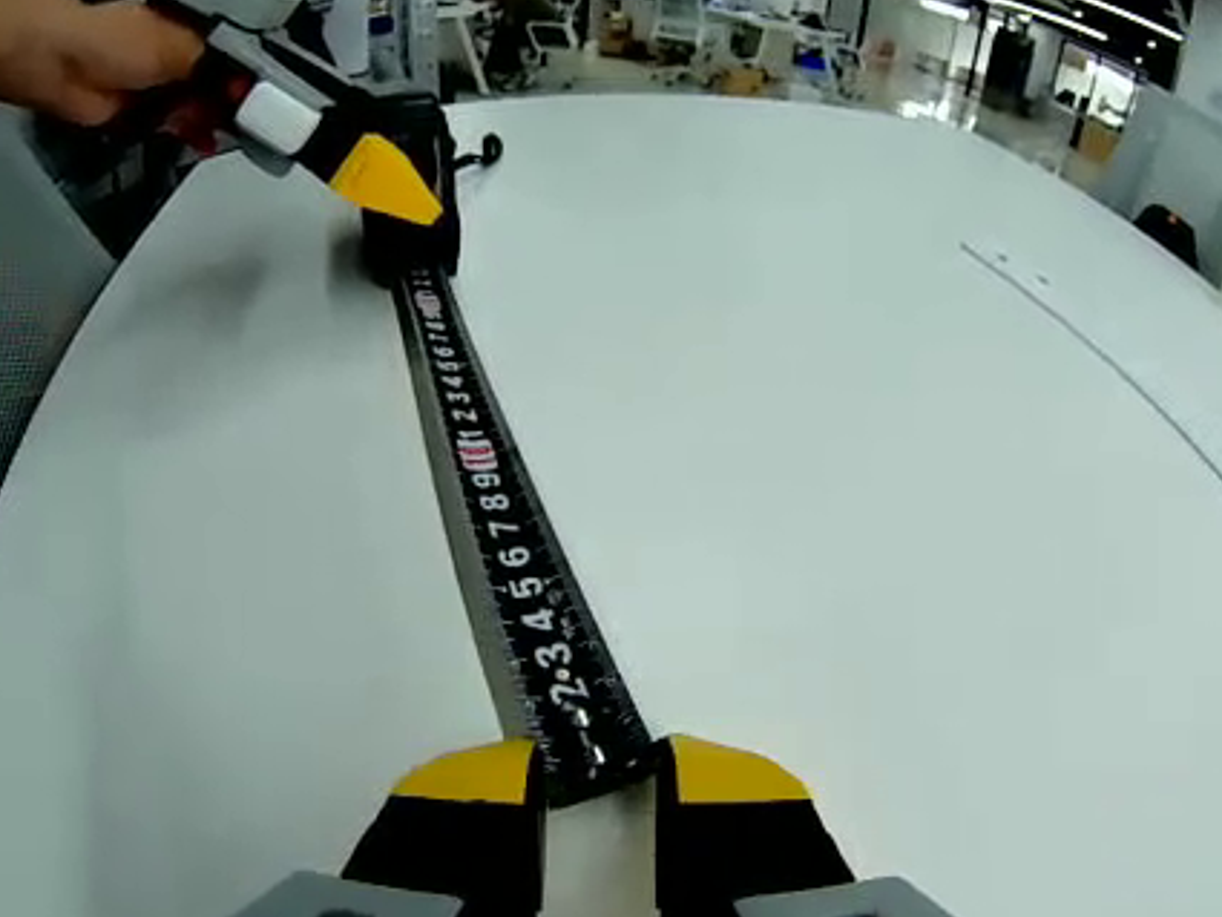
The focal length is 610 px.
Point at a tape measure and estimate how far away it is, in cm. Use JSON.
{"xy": [533, 628], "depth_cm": 13.2}
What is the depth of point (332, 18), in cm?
85.3
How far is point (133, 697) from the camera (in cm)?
11.4
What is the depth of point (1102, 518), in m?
0.182
